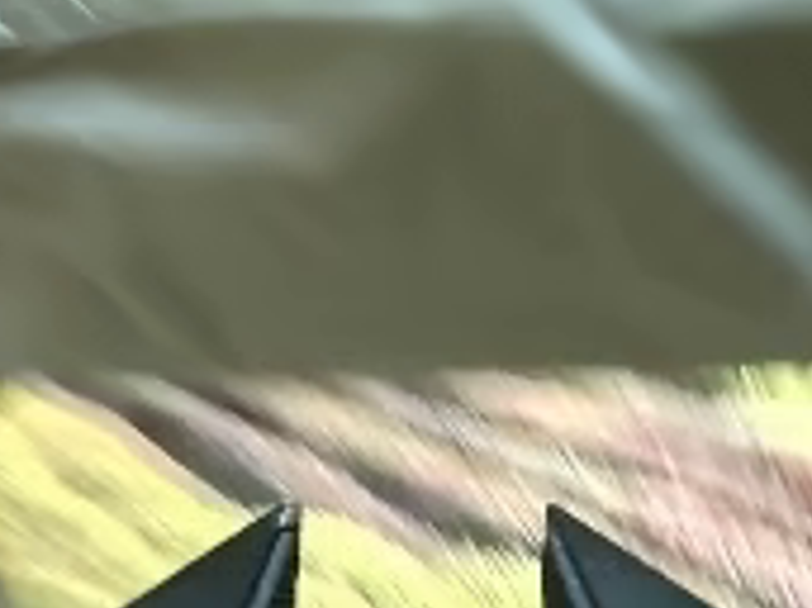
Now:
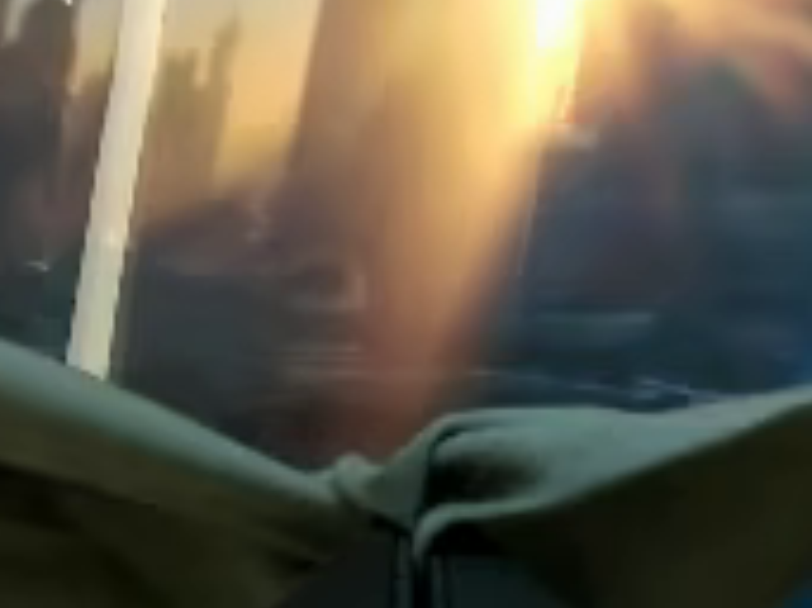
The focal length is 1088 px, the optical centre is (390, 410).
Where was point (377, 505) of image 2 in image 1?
moved
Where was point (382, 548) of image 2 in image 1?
on the gripper
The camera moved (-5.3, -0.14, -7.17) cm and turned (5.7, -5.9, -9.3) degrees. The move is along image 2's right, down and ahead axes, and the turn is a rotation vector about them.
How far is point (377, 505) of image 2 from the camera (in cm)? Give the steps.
Same point in image 1: it moved, so can't triangulate
Estimated depth ≈ 15.6 cm
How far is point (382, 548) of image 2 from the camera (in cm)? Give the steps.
Same point in image 1: it moves with the camera, so can't triangulate
Estimated depth ≈ 14.6 cm
